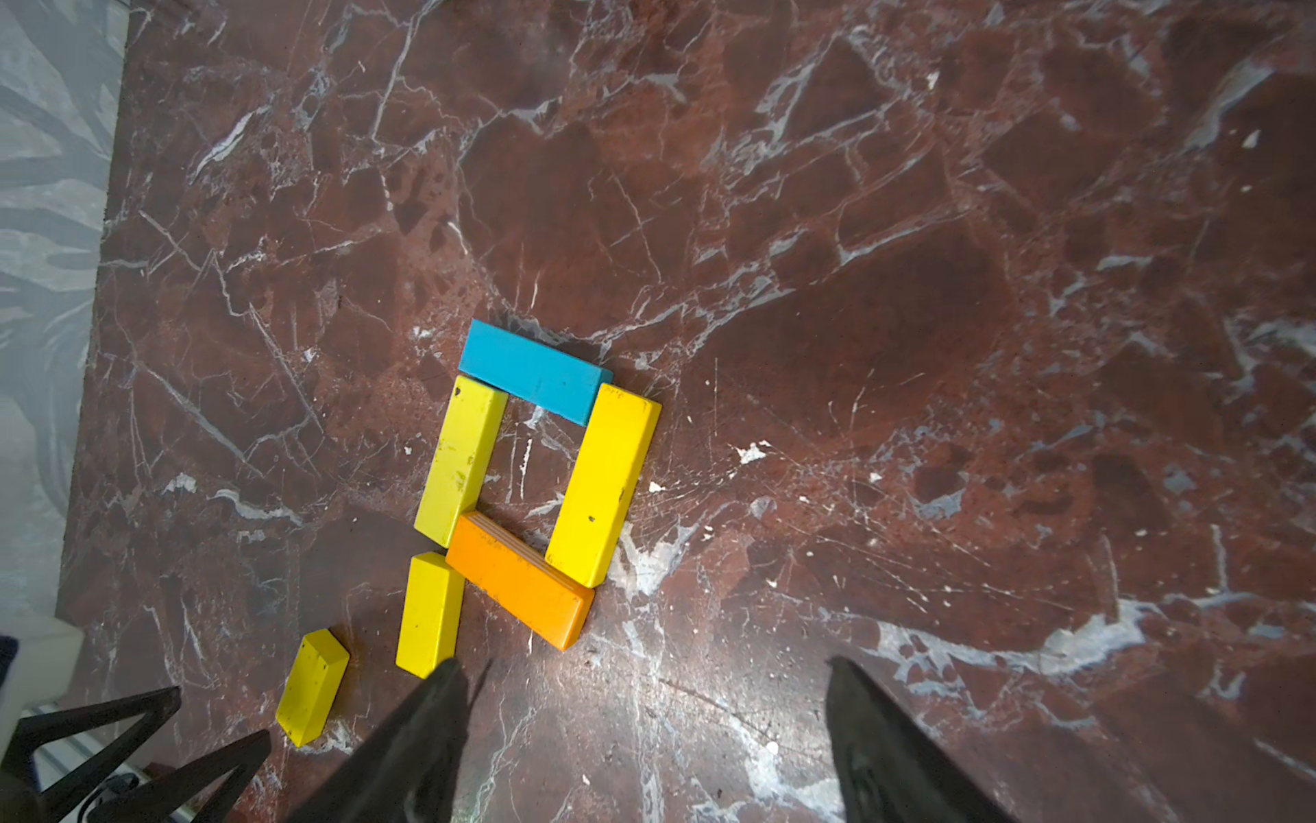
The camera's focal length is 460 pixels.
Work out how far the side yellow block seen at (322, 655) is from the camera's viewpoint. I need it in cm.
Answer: 29.8 centimeters
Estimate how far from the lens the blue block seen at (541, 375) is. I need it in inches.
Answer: 9.7 inches
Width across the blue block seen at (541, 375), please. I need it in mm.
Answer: 29 millimeters
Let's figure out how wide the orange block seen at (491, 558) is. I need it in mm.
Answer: 32 millimeters
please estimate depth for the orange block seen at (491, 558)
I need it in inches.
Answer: 9.9 inches
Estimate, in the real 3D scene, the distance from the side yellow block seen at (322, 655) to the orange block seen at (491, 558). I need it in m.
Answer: 0.151 meters
